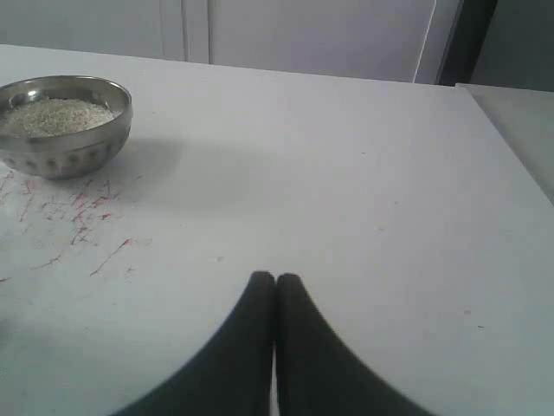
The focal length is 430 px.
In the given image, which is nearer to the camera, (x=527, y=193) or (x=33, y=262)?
(x=33, y=262)

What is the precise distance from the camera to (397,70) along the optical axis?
39.64 inches

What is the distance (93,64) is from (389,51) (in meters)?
0.632

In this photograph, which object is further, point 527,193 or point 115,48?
point 115,48

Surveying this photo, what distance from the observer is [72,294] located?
32.5 cm

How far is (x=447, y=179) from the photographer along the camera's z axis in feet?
1.564

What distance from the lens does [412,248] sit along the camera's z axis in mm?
380

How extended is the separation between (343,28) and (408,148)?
52.9cm

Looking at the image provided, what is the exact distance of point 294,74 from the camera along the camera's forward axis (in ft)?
2.364

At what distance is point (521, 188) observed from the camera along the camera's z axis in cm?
46.3

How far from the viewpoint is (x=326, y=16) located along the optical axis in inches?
37.44

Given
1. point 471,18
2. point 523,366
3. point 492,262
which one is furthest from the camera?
point 471,18

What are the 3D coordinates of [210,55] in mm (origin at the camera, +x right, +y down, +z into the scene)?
(-156, -317, 1021)

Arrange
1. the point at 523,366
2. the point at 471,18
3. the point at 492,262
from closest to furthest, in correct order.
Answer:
the point at 523,366, the point at 492,262, the point at 471,18

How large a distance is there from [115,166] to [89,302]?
0.192 m

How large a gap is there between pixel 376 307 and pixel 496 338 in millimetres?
84

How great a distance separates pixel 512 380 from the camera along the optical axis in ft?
0.910

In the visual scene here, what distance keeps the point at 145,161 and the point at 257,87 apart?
0.266m

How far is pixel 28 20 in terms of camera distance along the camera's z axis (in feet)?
3.309

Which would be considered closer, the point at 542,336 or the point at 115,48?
the point at 542,336

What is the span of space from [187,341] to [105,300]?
0.250ft

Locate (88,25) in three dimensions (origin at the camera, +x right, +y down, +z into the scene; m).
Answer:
(-0.438, -0.381, 1.007)

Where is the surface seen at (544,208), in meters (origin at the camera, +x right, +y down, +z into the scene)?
(0.270, 0.020, 0.434)
